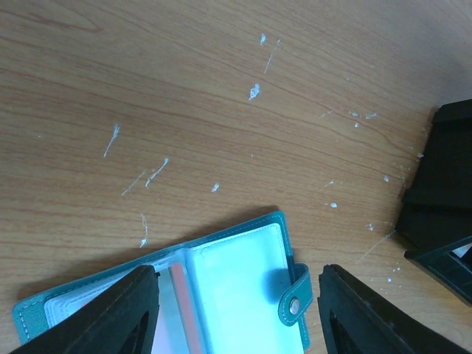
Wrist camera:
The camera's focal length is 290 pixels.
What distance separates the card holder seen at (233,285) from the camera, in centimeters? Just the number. 17.4
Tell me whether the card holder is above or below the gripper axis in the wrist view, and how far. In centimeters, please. down 6.1
